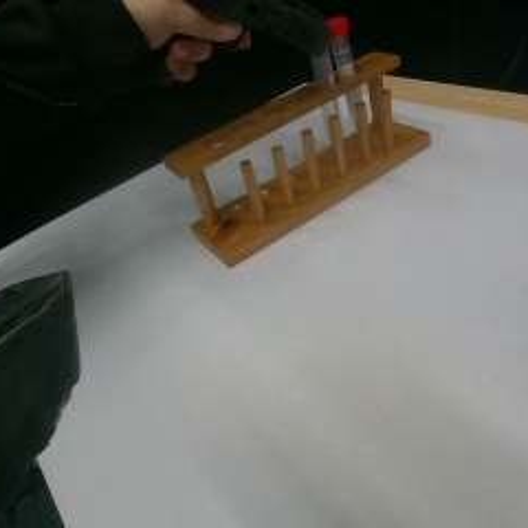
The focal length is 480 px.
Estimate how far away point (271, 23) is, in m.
0.347
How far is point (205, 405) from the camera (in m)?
0.297
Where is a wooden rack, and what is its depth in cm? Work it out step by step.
Location: (236, 227)
Opposite edges: (200, 210), (390, 112)
Apparent size = sqrt((390 - 200)**2 + (210 - 112)**2) = 214 px
Physical size ~ 19.9 cm
Distance = focal length * physical size / apparent size = 480 * 19.9 / 214 = 44.6 cm
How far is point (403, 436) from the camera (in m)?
0.253
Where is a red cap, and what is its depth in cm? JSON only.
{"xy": [337, 25], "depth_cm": 40.4}
